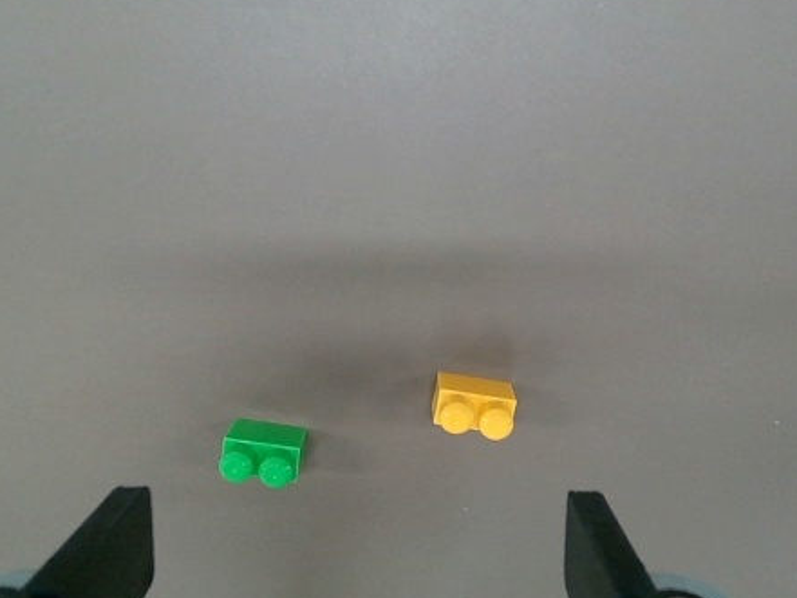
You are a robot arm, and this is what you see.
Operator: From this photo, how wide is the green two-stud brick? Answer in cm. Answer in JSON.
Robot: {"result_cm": 6.4}
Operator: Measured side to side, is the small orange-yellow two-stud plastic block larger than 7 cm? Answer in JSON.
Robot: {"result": false}
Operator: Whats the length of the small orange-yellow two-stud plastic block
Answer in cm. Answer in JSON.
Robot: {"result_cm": 6.2}
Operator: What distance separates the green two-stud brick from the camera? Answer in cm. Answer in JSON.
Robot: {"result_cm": 56.0}
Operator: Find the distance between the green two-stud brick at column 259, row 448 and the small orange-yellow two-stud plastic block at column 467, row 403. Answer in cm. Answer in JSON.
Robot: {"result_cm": 17.0}
